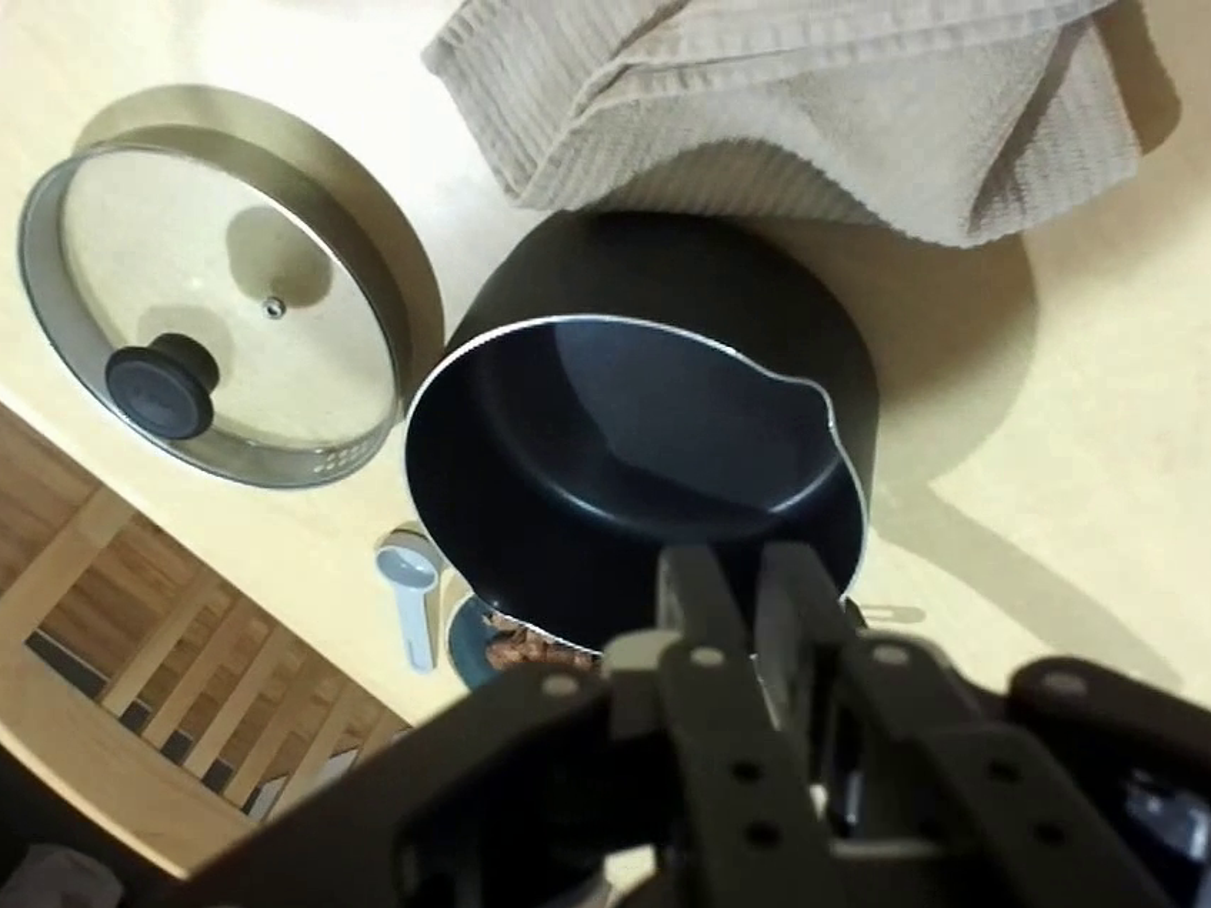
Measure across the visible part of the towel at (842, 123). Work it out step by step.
True size ≈ 24.4 cm
Edges: (467, 123), (1130, 123)
Apparent size = 1130 − 467 = 663 px
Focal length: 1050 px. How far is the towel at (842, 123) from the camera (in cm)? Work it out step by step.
Distance = focal length × true size ÷ apparent size = 1050 × 24.4 ÷ 663 = 38.6 cm
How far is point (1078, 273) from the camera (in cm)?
41.6
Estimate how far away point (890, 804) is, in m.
0.11
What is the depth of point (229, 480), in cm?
60.2
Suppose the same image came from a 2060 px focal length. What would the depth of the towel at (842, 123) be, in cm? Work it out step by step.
Distance = focal length × true size ÷ apparent size = 2060 × 24.4 ÷ 663 = 75.8 cm
